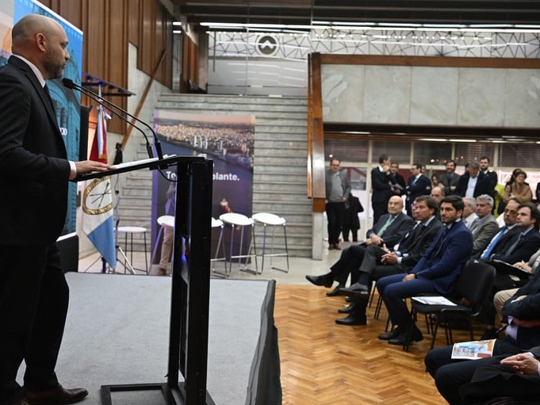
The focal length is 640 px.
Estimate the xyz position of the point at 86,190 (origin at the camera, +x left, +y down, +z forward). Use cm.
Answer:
(175, -11, 610)

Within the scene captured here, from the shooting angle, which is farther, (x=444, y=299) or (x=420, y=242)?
(x=420, y=242)

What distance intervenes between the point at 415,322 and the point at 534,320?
1.90 meters

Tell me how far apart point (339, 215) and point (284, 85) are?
13.5 feet

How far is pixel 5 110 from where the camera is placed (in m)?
2.04

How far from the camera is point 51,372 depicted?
2.42m

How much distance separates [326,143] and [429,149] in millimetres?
2360

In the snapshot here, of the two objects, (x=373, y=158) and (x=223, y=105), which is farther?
(x=373, y=158)

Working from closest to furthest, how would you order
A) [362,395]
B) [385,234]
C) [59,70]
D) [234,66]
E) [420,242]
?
[59,70], [362,395], [420,242], [385,234], [234,66]

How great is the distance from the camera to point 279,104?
39.7ft

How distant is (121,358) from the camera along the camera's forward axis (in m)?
3.14

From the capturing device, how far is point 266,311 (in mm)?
4235

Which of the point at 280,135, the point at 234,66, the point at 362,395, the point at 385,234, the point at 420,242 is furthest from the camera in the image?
the point at 234,66

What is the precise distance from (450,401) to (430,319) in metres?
2.71

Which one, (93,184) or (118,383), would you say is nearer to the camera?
(118,383)

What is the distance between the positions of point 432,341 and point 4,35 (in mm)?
3773

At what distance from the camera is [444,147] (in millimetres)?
14663

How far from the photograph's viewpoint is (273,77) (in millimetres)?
14045

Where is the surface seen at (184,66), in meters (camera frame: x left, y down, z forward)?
(2.07, -3.30, 15.53)

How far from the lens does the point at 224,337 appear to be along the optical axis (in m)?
3.63

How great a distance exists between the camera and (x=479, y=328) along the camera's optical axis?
18.7ft

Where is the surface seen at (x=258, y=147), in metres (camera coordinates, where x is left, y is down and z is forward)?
(0.21, -0.95, 11.13)

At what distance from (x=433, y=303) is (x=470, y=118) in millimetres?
8869
